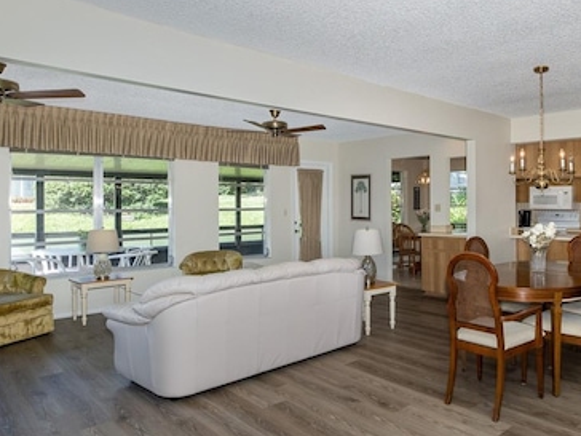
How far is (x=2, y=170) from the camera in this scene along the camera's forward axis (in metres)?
6.17

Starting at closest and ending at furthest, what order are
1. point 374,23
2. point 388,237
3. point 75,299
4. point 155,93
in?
point 374,23, point 155,93, point 75,299, point 388,237

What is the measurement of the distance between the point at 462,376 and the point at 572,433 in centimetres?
110

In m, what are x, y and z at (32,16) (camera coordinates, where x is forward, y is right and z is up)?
(2.91, -1.39, 1.12)

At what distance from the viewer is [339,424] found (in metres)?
2.92

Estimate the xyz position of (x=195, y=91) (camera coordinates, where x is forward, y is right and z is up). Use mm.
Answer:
(3478, -636, 890)

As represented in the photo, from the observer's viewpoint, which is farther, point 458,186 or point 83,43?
point 458,186

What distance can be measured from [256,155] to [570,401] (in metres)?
5.86

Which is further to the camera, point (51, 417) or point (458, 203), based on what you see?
point (458, 203)

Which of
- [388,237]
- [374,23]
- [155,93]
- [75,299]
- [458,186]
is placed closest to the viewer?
[374,23]

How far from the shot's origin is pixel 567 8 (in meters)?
2.54

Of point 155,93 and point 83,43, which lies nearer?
point 83,43

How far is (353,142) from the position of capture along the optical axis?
862cm

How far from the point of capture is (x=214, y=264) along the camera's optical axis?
660cm

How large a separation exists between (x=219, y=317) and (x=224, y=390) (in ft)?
1.81

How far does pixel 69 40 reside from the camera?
301cm

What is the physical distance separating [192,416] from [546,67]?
380cm

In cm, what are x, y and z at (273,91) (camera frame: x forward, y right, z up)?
(380, -11, 100)

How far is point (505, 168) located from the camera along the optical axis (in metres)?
6.02

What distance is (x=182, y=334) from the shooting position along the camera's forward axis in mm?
3427

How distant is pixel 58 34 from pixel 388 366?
10.7 ft

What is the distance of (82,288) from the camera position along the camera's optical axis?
5.98 meters

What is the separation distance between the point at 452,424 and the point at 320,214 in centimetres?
630
